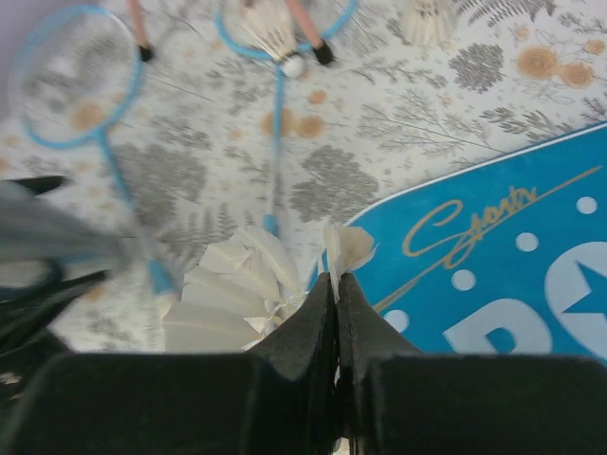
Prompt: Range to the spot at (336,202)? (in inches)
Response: Around 16.9 inches

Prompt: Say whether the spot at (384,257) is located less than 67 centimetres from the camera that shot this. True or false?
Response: True

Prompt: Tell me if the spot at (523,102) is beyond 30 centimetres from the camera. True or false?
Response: True

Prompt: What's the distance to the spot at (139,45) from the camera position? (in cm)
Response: Around 54.3 centimetres

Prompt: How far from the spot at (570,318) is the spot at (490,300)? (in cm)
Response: Around 6.4 centimetres

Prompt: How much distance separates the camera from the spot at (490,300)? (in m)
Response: Around 0.345 metres

